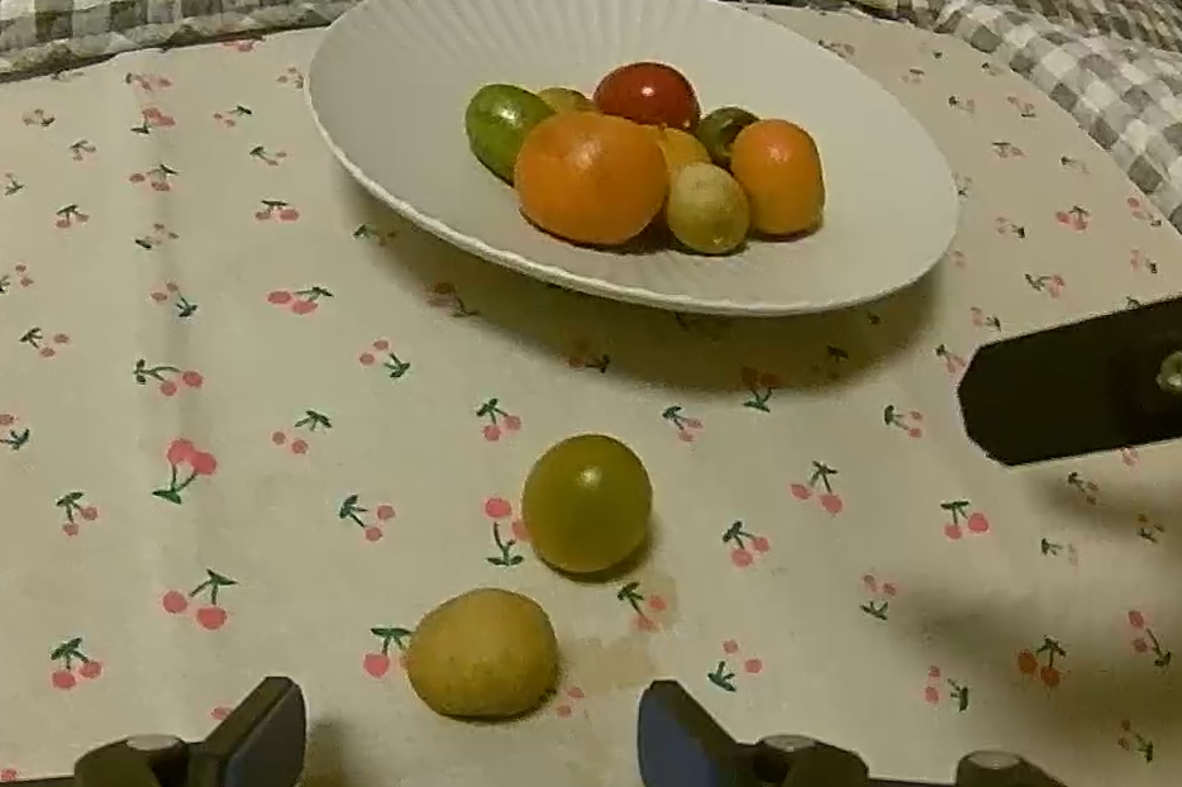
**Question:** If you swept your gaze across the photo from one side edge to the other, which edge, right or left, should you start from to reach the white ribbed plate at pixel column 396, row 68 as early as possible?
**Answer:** left

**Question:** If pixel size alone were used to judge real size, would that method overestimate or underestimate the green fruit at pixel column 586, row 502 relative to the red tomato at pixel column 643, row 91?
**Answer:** overestimate

